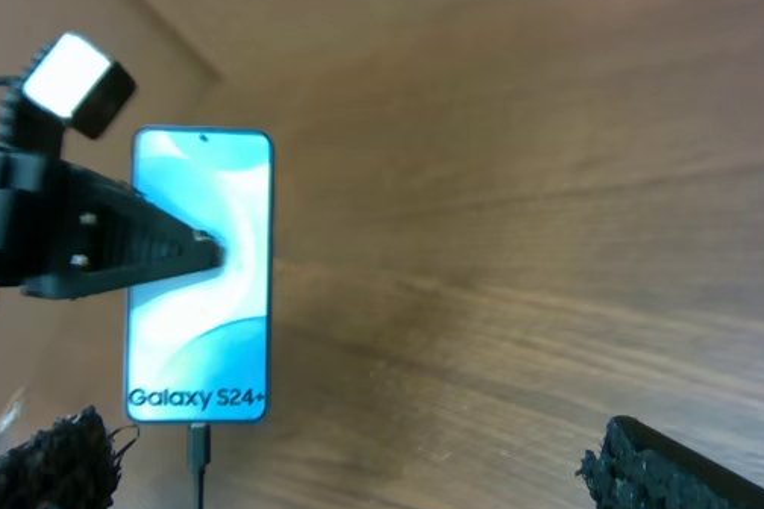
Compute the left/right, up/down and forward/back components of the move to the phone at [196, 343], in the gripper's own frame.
9.0 centimetres left, then 7.6 centimetres down, then 14.5 centimetres forward.
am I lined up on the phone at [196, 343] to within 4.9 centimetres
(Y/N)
N.
